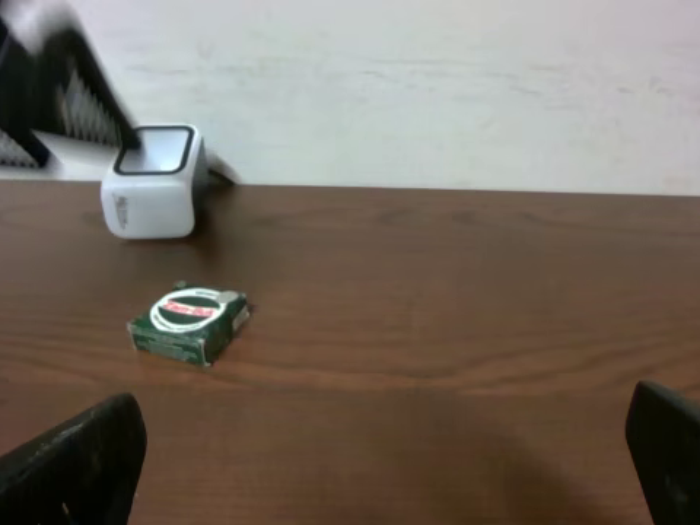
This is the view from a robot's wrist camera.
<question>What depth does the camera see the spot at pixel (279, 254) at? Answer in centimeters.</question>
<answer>47.2 cm from the camera.</answer>
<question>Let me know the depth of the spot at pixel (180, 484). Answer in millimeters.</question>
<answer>Roughly 262 mm from the viewpoint.</answer>
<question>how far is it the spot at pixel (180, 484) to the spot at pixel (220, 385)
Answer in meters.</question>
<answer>Somewhere around 0.073 m.</answer>
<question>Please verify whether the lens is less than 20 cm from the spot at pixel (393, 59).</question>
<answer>no</answer>
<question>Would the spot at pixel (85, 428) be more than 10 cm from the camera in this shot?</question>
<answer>no</answer>
